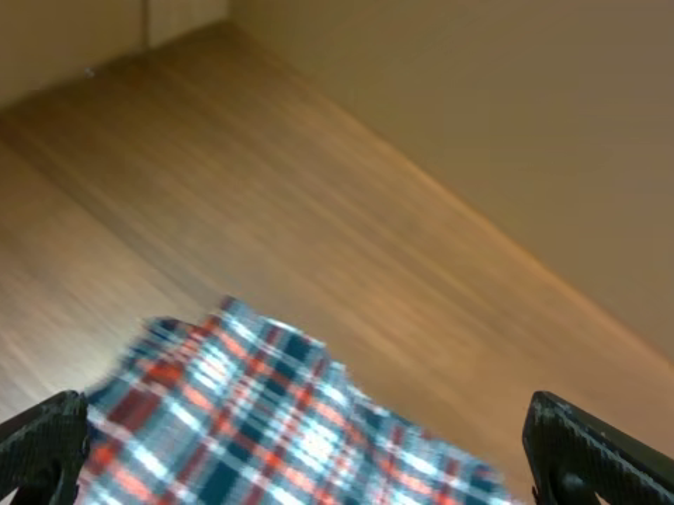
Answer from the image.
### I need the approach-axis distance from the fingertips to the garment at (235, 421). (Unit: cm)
11.4cm forward.

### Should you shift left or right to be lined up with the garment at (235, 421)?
Left, I think.

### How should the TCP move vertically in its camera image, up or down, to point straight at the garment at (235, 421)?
It's down.

